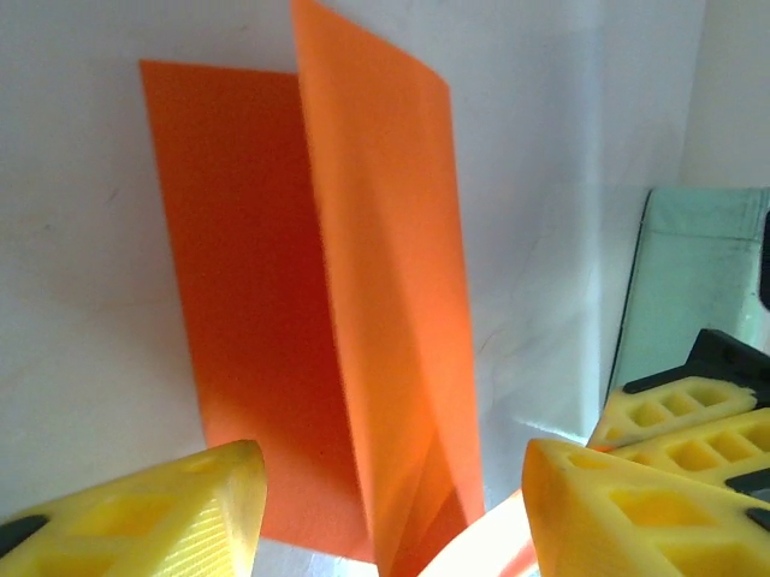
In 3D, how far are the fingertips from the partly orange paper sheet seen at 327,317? About 43 mm from the partly orange paper sheet seen at 327,317.
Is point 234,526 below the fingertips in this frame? Yes.
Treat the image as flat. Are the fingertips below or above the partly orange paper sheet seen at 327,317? The fingertips appear below the partly orange paper sheet seen at 327,317 in the image.
